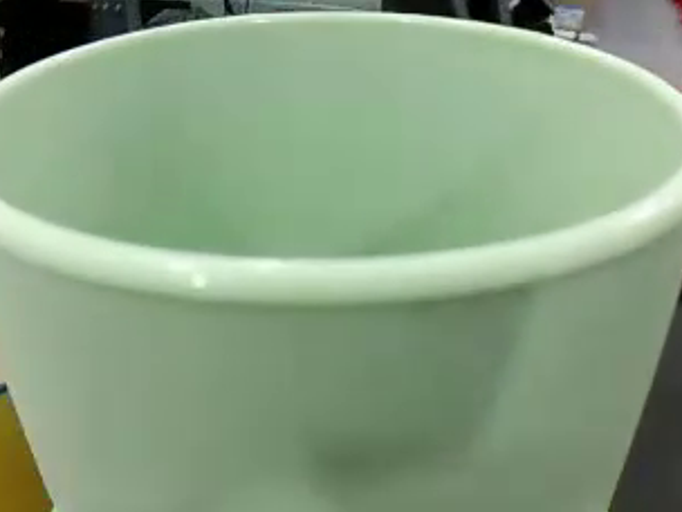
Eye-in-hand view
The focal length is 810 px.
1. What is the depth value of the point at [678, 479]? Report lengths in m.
0.365 m.
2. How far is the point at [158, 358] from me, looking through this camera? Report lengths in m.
0.059 m.
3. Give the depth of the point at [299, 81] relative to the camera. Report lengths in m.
0.120 m.
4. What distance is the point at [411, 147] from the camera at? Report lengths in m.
0.122 m.
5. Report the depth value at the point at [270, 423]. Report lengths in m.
0.060 m.
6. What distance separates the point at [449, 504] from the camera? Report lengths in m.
0.067 m.
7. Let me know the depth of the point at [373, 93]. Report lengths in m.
0.120 m.
